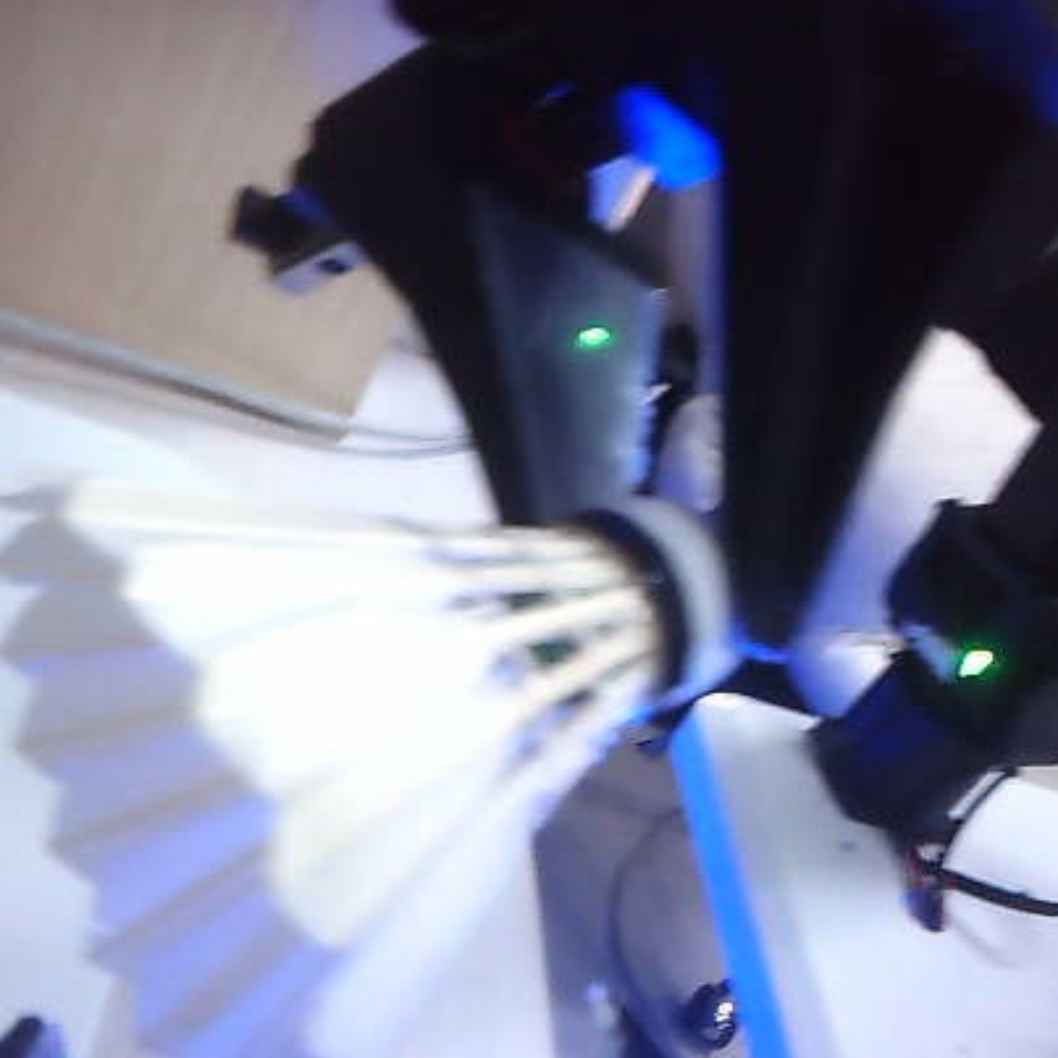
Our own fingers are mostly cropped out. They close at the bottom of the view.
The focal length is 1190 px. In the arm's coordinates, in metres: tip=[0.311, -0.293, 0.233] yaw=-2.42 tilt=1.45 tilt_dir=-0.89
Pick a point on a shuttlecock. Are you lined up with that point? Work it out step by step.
Shuttlecock: at (311, 728)
Spot straight below the gripper: (325, 1039)
Error right in the image ~ -0.008 m
Error up in the image ~ 0.016 m
Image right, in the arm's axes = (cos(yaw), sin(yaw)) = (cos(-2.42), sin(-2.42)) = (-0.751, -0.661)
Image up, in the arm's axes = (-sin(yaw), cos(yaw)) = (0.661, -0.751)
Move = error right * image right + error up * image up = -0.008 * (-0.751, -0.661) + 0.016 * (0.661, -0.751) = (0.017, -0.007) m
Target = tip + move = (0.311, -0.293) + (0.017, -0.007) = (0.328, -0.300) m
Length of the move = sqrt(0.017**2 + (-0.007)**2) = 0.018 m
Lined up (within 0.02 m)? 0.018 < 0.02, so yes
